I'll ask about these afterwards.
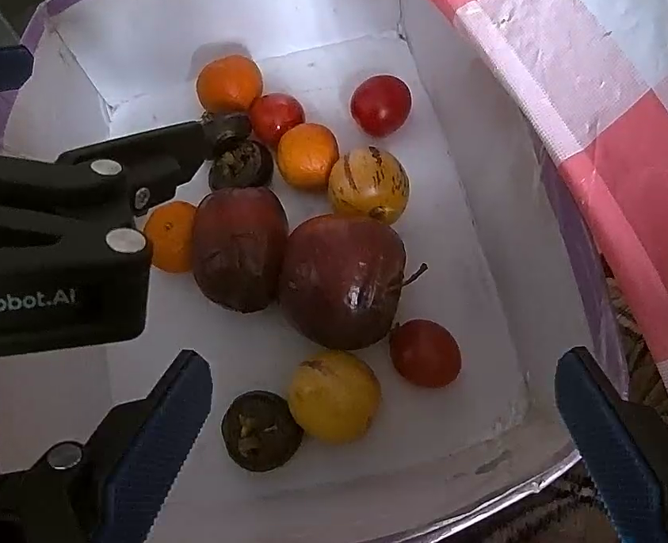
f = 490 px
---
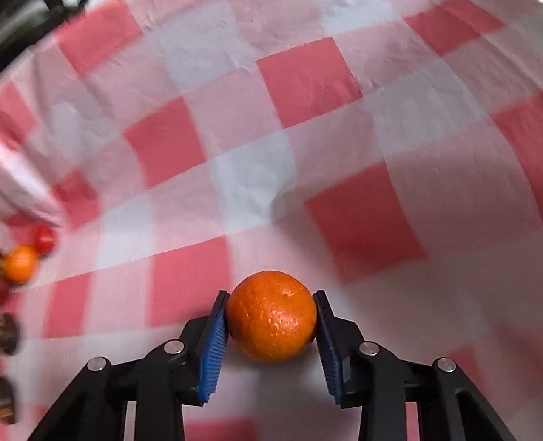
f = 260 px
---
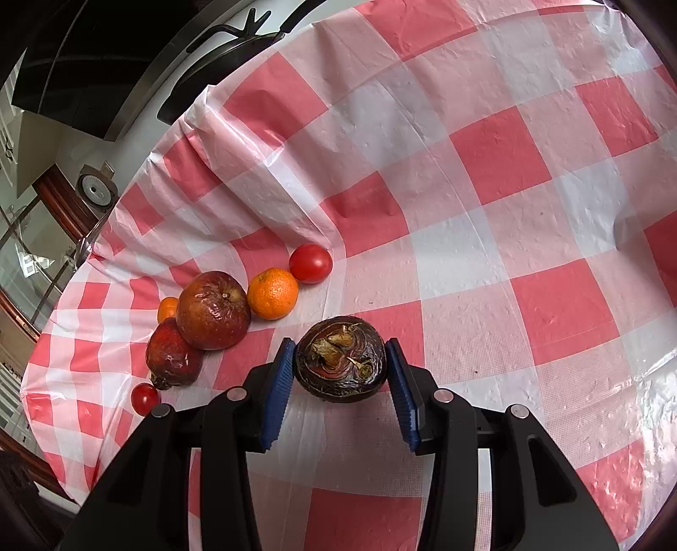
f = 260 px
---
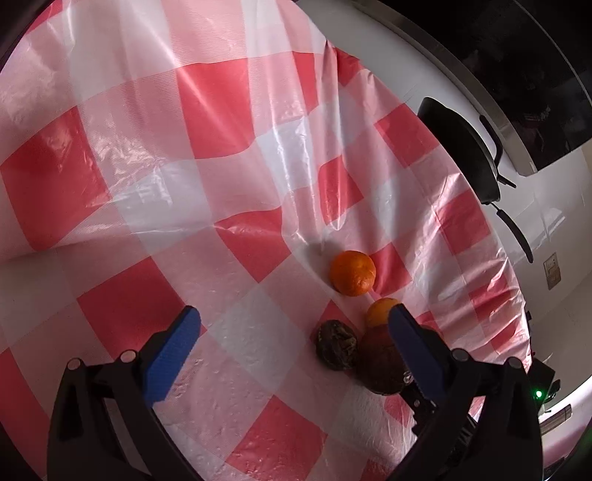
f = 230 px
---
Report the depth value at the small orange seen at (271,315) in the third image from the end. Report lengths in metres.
approx. 0.091 m
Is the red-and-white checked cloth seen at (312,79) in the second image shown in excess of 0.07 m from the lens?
yes
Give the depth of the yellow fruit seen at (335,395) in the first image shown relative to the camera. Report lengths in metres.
approx. 0.223 m
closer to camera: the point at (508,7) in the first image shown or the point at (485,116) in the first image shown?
the point at (508,7) in the first image shown
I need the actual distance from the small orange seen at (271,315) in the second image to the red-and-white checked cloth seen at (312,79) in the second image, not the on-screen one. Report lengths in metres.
approx. 0.144 m
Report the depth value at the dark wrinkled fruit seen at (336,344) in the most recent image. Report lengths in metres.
approx. 0.151 m
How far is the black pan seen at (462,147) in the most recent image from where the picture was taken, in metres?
approx. 0.336 m
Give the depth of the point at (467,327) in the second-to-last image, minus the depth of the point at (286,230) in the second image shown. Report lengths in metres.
-0.036 m
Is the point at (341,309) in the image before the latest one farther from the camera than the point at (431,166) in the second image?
yes
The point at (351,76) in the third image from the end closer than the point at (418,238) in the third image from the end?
no
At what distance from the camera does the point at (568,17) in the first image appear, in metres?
approx. 0.101 m
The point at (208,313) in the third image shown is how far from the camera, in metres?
approx. 0.177 m
